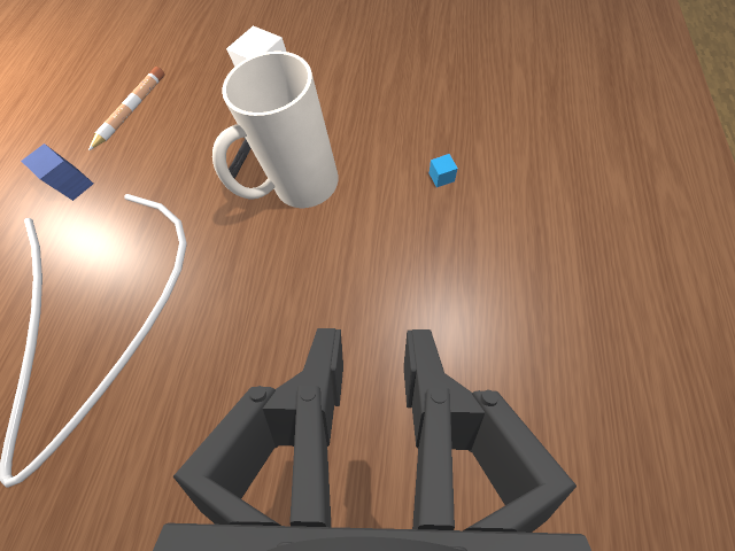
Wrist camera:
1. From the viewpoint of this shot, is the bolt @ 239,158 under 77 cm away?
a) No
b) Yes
b) Yes
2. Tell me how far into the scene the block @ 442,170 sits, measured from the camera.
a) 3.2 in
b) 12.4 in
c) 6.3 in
b) 12.4 in
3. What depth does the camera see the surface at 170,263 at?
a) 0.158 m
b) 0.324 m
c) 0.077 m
b) 0.324 m
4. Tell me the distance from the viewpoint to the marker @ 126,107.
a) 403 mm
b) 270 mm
a) 403 mm
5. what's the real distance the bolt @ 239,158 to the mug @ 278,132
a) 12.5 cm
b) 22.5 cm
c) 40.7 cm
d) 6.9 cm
a) 12.5 cm
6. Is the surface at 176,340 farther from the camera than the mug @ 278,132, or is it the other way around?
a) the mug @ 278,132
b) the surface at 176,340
b) the surface at 176,340
